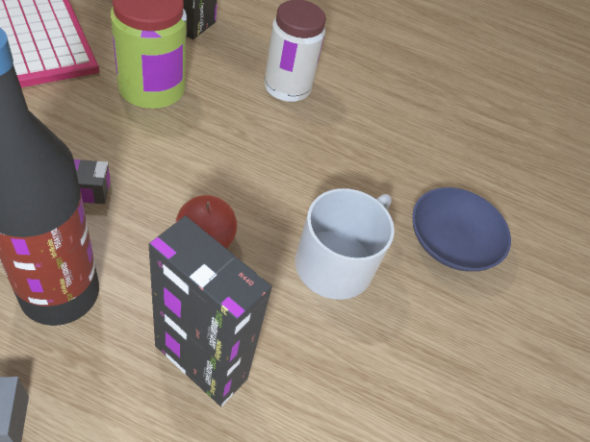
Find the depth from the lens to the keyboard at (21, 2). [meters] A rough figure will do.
0.80 m or so.
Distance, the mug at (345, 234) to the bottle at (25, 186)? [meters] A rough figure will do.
Somewhere around 0.36 m.
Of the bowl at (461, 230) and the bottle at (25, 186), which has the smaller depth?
The bottle, it seems.
